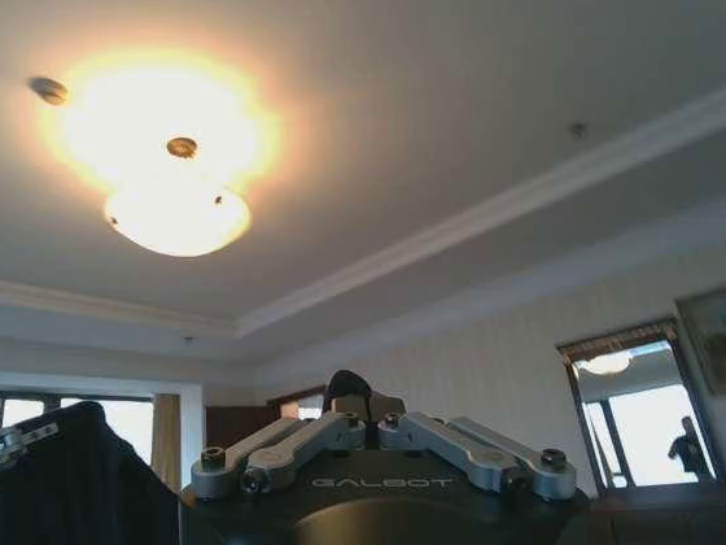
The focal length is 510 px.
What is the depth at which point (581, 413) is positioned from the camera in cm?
299.7

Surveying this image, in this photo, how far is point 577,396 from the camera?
3.002 metres

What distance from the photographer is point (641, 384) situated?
2.893 metres

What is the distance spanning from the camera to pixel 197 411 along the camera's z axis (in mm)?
4243

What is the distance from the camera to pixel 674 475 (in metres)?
2.800

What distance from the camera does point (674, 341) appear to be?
2.832 m

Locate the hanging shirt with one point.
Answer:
(75, 506)

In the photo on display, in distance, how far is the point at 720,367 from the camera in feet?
8.977

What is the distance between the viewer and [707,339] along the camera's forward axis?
2.751 meters
